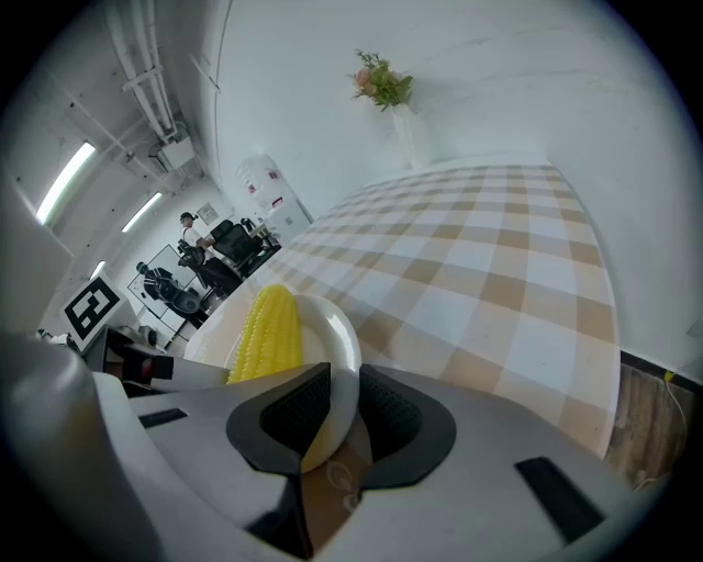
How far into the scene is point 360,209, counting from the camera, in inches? That's 14.5 in.
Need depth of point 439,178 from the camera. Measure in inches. 11.7 in from the camera.
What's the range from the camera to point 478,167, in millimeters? I'd say 258 mm.
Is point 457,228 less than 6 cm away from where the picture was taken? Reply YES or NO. NO
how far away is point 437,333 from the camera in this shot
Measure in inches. Close to 3.8 in.
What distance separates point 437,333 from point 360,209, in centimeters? 34.0 cm or so.
